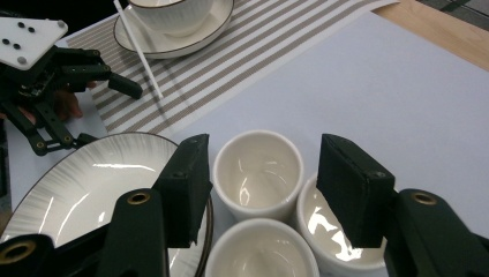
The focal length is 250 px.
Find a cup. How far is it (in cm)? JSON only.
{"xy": [258, 164], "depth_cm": 22.1}
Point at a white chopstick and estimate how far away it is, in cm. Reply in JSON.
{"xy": [132, 37], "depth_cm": 32.9}
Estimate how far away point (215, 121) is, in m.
0.285
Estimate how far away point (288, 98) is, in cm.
28.7
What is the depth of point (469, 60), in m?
0.300
